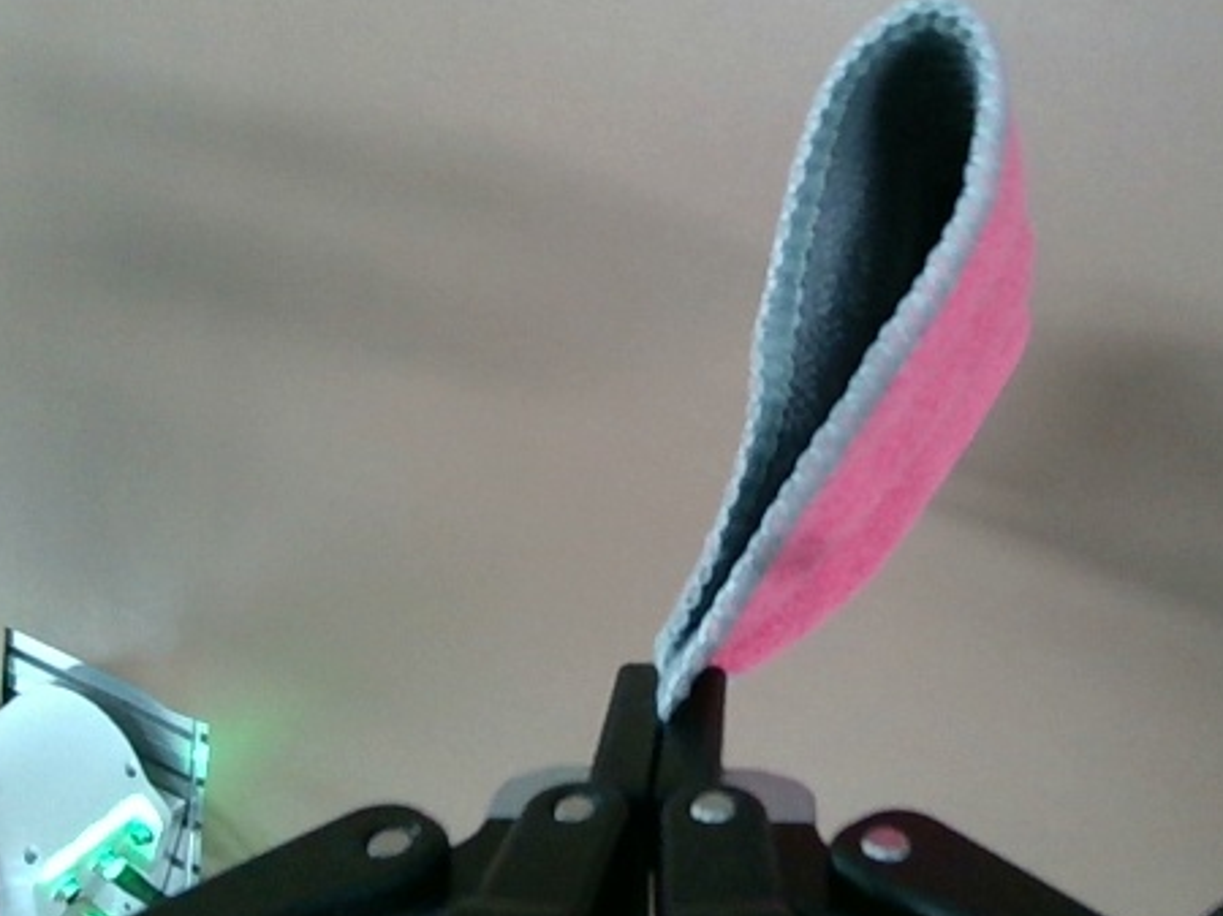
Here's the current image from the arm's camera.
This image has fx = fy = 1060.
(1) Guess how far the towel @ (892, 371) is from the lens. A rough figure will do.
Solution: About 0.16 metres.
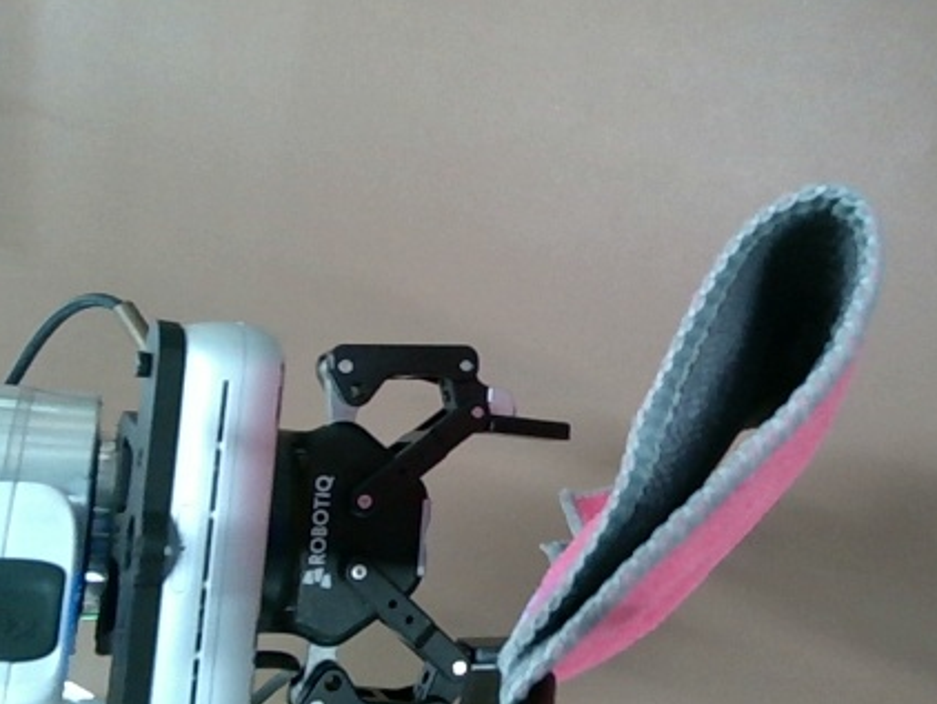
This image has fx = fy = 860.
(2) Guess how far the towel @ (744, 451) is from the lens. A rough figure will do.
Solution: About 0.15 metres.
